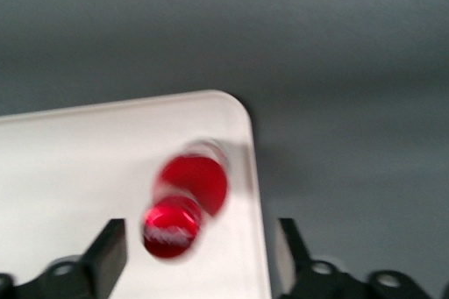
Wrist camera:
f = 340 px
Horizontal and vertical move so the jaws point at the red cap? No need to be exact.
11 millimetres to the left / 4 millimetres up
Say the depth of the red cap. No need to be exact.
156 millimetres
